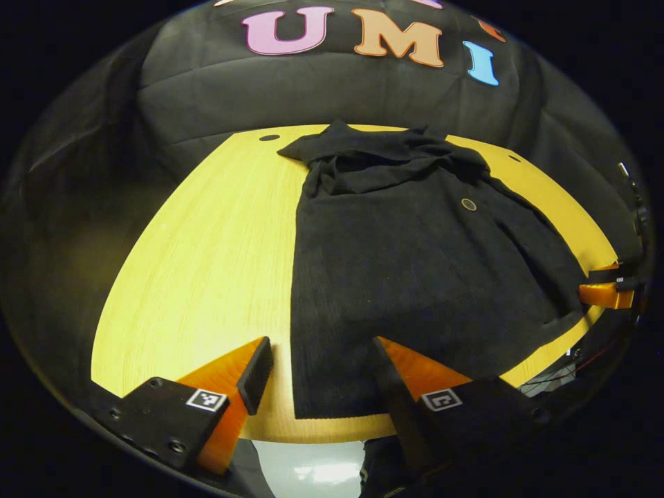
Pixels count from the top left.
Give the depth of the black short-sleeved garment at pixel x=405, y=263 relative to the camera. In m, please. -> It's about 0.186 metres away.
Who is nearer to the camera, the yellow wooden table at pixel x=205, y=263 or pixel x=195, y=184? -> Going with the yellow wooden table at pixel x=205, y=263.
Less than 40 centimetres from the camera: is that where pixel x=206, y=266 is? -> yes
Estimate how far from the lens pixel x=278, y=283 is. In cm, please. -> Around 18.0 centimetres.
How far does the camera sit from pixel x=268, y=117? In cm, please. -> I'd estimate 58.3 centimetres.
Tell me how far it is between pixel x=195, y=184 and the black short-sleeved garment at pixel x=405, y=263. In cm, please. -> approx 36.5 centimetres
